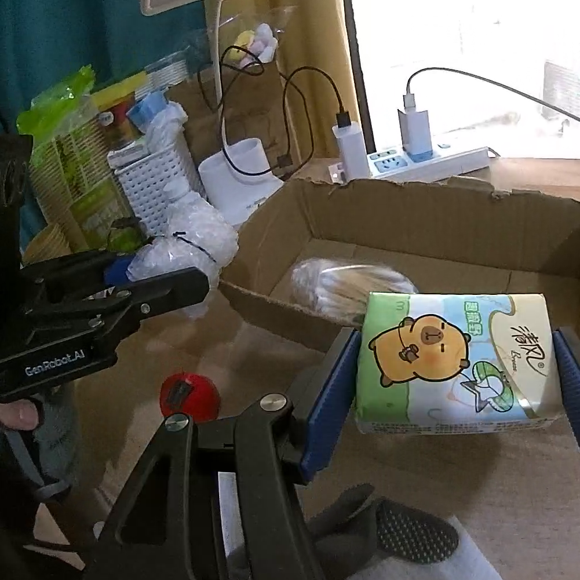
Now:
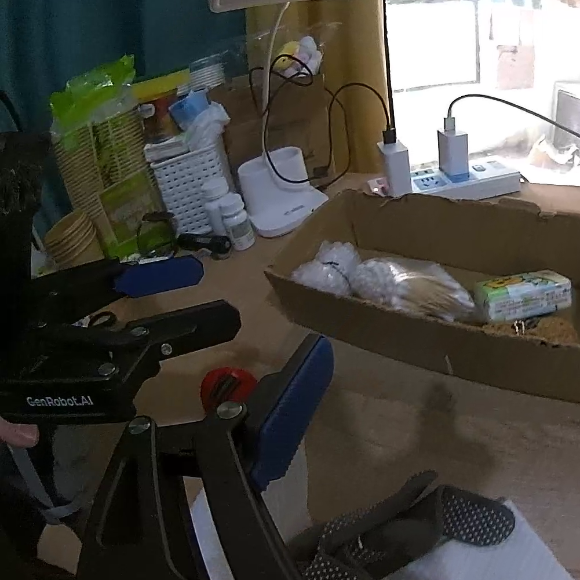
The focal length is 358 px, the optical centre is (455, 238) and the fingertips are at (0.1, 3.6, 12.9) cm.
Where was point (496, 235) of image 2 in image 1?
[449, 218]
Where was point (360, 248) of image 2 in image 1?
[315, 239]
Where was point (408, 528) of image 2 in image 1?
[341, 543]
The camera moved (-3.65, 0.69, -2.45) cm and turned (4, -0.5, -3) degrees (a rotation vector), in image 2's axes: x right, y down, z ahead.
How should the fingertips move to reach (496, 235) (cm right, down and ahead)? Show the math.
Same point in image 1: (449, 218)
Lens distortion: small
With the camera's turn undone = (449, 218) rotated by (-4, 0.5, 3) degrees = (453, 243)
Parallax in x = 453 − 496 = -43 px
Pixels from centre = 453 − 455 = -2 px
Depth = (focal length × move right − pixels from centre × move ahead) / parallax = (358 × (-3.65) − (-2) × (-2.45)) / (-43) = (-1306.7 − 4.9) / (-43) = -1311.6 / (-43) = 30.5 cm
Right of the camera = (x − centre x) × depth / focal length = (496 − 455) × 30.5 / 358 = 3.5 cm
Down from the camera = (y − centre y) × depth / focal length = (235 − 238) × 30.5 / 358 = -0.3 cm
From the fingertips = (right, down, depth) − fingertips = (3.5, -0.3, 30.5) − (0.1, 3.6, 12.9) = (3.4, -3.9, 17.6) cm
Would the fingertips close on that exact spot? no
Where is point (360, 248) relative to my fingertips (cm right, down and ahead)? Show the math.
Same point in image 1: (315, 239)
Lens distortion: too large to triangulate
Depth ≈ 35.4 cm
Right of the camera ≈ -9.7 cm
Down from the camera ≈ 1.1 cm
From the fingertips = (right, down, depth) − fingertips = (-9.7, 1.1, 35.4) − (0.1, 3.6, 12.9) = (-9.8, -2.5, 22.5) cm
Would the fingertips close on that exact spot? no
